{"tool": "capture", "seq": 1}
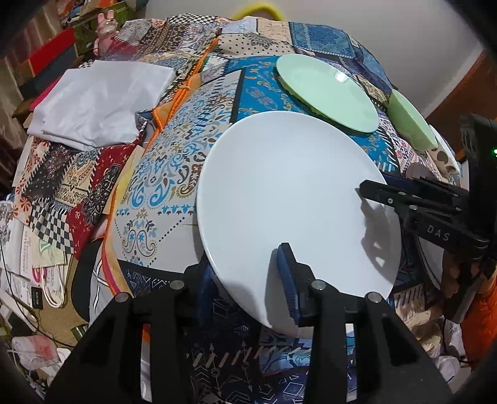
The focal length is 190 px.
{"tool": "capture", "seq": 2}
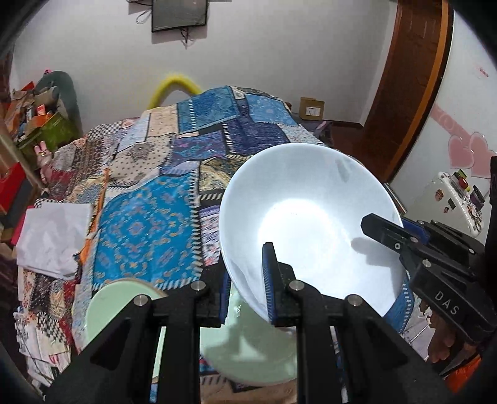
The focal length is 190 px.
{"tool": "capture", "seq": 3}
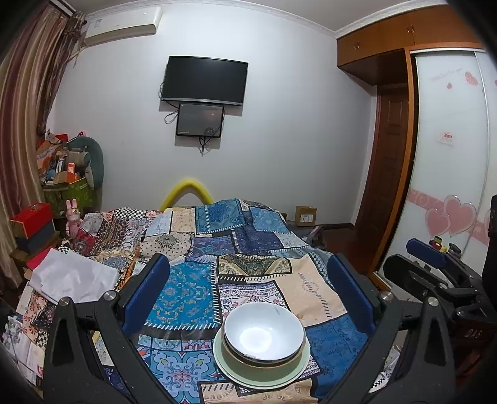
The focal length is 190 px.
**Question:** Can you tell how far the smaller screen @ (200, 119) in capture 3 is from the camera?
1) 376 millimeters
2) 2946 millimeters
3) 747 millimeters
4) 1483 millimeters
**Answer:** 4)

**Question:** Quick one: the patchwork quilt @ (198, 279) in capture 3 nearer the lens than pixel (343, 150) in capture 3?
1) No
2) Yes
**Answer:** 2)

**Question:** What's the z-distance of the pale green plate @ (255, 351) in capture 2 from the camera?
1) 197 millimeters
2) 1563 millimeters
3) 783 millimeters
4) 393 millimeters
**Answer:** 1)

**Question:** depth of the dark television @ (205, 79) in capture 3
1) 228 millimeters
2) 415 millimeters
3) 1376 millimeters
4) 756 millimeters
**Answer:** 3)

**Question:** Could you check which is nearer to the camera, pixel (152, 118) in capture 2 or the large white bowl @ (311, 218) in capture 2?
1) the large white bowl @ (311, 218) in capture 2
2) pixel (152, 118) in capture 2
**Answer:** 1)

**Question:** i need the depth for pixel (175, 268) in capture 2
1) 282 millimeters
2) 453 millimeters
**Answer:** 1)

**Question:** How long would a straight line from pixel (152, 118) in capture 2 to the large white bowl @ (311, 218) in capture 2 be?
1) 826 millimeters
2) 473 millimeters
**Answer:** 1)

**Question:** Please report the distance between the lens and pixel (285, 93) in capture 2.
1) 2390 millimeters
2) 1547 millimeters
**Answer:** 2)

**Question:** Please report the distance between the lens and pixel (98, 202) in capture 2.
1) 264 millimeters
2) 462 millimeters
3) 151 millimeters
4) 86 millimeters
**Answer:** 2)

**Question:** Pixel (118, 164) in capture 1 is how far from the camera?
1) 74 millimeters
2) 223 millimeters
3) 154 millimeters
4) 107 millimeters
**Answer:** 2)

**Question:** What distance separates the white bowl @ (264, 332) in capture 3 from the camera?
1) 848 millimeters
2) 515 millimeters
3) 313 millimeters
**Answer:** 3)

